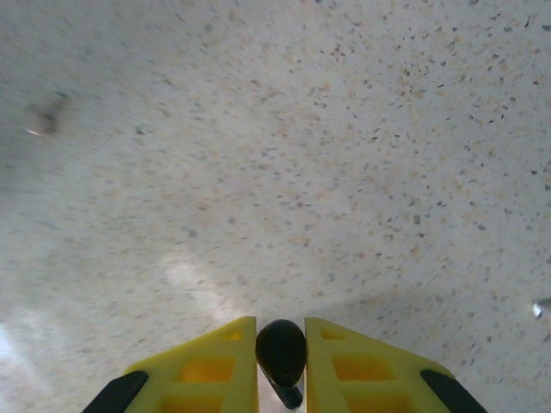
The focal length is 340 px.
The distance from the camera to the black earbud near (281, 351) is 82 mm.
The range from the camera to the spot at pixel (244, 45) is 184 mm.
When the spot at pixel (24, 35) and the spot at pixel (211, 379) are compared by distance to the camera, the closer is the spot at pixel (211, 379).
